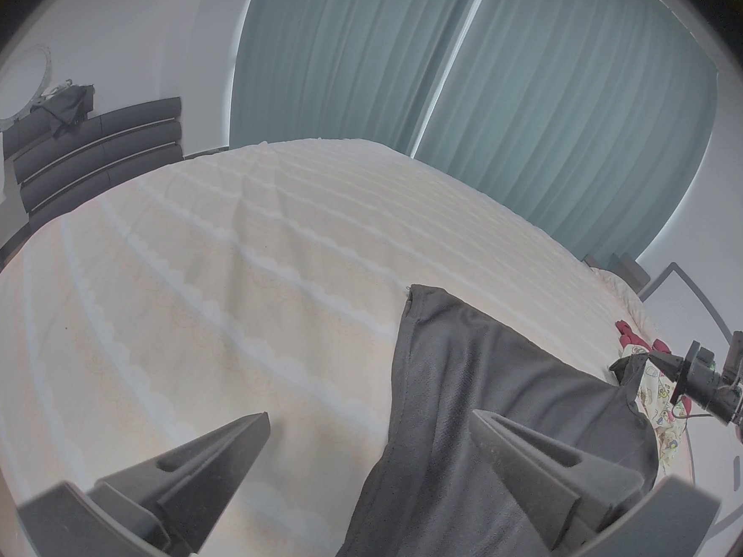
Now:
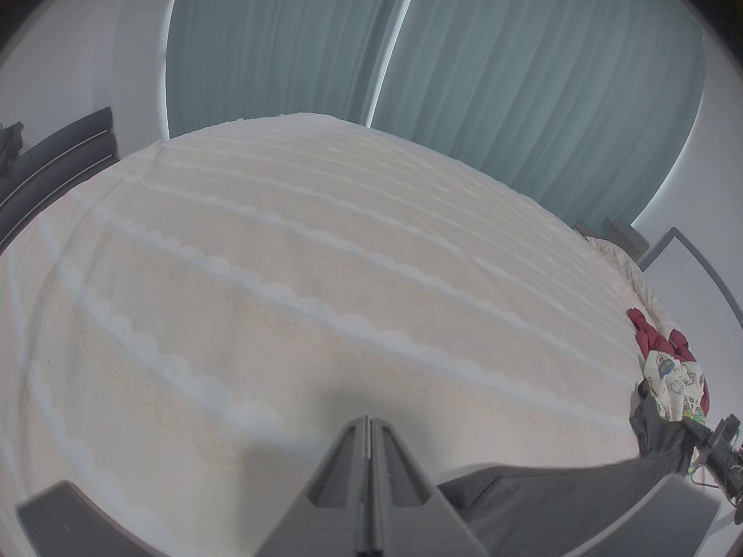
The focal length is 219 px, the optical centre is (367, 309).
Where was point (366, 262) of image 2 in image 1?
[440, 245]
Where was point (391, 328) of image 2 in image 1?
[456, 272]
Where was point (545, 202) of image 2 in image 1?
[558, 235]
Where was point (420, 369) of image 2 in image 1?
[470, 289]
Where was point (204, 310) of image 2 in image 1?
[375, 246]
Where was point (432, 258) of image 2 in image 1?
[471, 251]
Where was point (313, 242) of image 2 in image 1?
[413, 232]
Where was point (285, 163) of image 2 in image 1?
[376, 183]
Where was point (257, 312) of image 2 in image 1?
[400, 253]
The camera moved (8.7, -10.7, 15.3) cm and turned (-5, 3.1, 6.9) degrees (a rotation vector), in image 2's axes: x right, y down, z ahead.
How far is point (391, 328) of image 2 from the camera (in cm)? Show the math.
Match in image 1: (456, 272)
Lens distortion: small
Corrected for the turn = (456, 272) rotated by (5, -3.1, -6.9) degrees = (438, 243)
Shift in y = 243 − 328 = -85 px
Pixels from centre = 243 − 309 = -66 px
Depth = (focal length × move down − pixels from centre × move ahead) ÷ shift = (219 × (-10.7) − (-66) × 15.3) ÷ (-85) = (-2343.3 − (-1009.8)) ÷ (-85) = -1333.5 ÷ (-85) = 15.7 cm
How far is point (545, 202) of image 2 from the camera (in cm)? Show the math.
Match in image 1: (558, 235)
Lens distortion: too large to triangulate
Depth ≈ 99.0 cm
